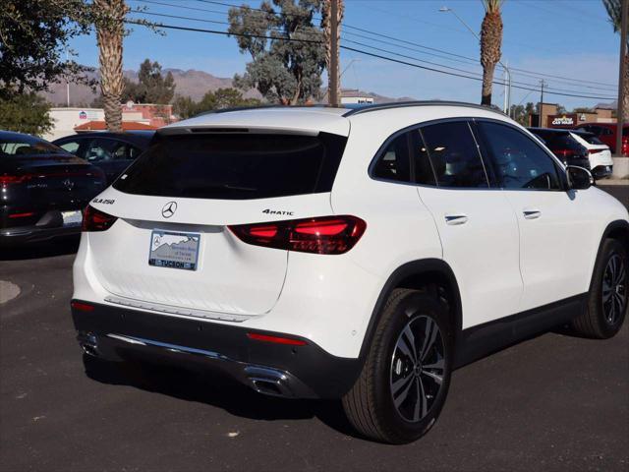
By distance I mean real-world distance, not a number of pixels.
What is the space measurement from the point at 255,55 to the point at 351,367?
64.0 meters

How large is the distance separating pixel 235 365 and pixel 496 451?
4.80 feet

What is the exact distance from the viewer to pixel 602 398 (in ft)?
17.2

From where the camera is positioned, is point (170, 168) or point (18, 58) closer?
point (170, 168)

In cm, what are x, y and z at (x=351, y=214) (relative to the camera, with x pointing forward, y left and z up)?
(404, -18, 10)

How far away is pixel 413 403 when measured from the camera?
4.50 meters

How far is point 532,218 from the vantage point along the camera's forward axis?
5422 mm

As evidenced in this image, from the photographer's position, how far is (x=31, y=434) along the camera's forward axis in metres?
4.73

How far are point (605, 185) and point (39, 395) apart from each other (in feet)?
78.9

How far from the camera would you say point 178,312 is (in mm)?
4270

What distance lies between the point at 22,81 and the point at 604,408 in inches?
362

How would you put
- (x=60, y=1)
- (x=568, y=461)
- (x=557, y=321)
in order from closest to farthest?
(x=568, y=461) → (x=557, y=321) → (x=60, y=1)

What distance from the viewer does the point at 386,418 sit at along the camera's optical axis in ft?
14.0

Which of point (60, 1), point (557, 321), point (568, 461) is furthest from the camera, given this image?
point (60, 1)

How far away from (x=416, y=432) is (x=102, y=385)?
2212 millimetres

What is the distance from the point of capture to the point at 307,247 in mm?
3936

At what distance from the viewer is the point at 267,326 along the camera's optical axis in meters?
3.98

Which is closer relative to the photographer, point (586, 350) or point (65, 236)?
point (586, 350)

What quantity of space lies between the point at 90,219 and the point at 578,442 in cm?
295

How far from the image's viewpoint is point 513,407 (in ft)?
16.6

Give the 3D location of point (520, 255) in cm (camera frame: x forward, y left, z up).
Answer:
(529, -130, -12)

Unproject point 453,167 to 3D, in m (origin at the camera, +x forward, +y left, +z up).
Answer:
(4.96, -0.82, 0.40)

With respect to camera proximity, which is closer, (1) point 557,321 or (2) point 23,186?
(1) point 557,321
